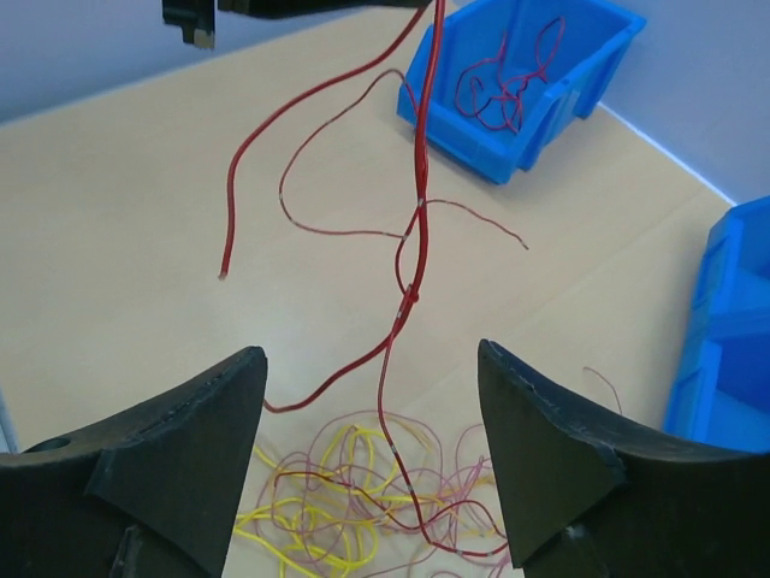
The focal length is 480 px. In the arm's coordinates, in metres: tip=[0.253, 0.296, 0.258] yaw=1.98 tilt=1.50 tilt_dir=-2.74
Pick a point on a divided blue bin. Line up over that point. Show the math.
Divided blue bin: at (710, 397)
Where the gripper would land: (356, 512)
Offset right in the image ~ 0.257 m
Offset up in the image ~ 0.067 m
Image right, in the arm's axes = (cos(yaw), sin(yaw)) = (cos(1.98), sin(1.98)) = (-0.398, 0.917)
Image up, in the arm's axes = (-sin(yaw), cos(yaw)) = (-0.917, -0.398)
Move = offset right * image right + offset up * image up = 0.257 * (-0.398, 0.917) + 0.067 * (-0.917, -0.398) = (-0.164, 0.209) m
New position = tip + move = (0.253, 0.296) + (-0.164, 0.209) = (0.089, 0.505) m
Length of the move = sqrt((-0.164)**2 + 0.209**2) = 0.266 m
Lined up before moving (within 0.02 m)? 0.266 >= 0.02, so no
